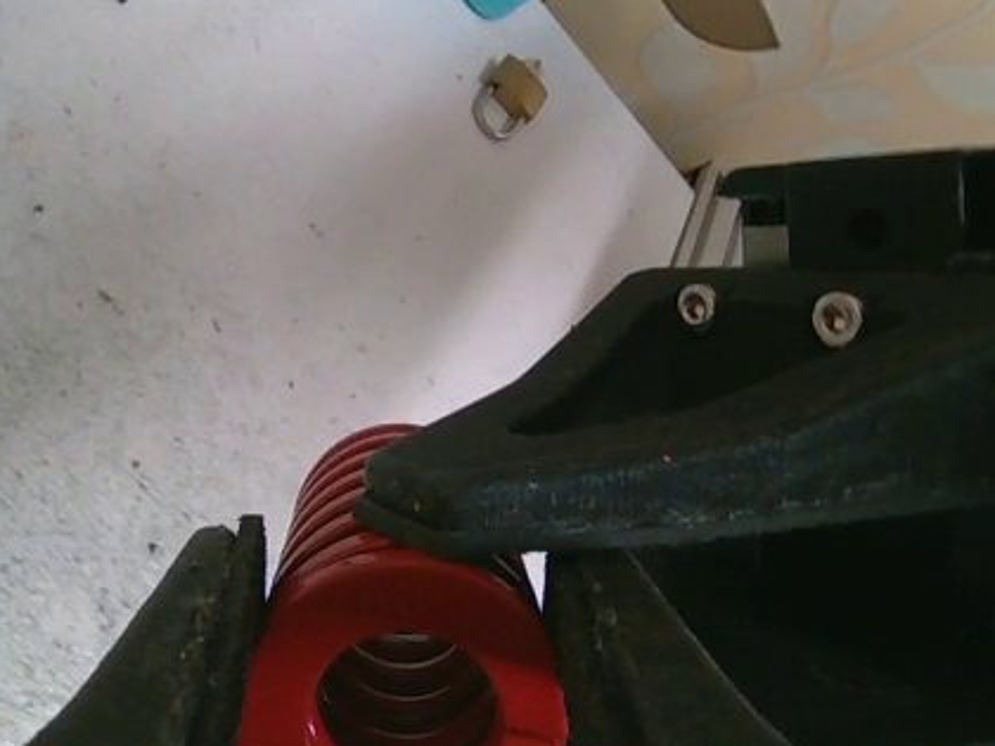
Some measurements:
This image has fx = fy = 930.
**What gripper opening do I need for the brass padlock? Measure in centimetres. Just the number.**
3.7

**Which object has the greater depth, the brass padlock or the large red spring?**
brass padlock

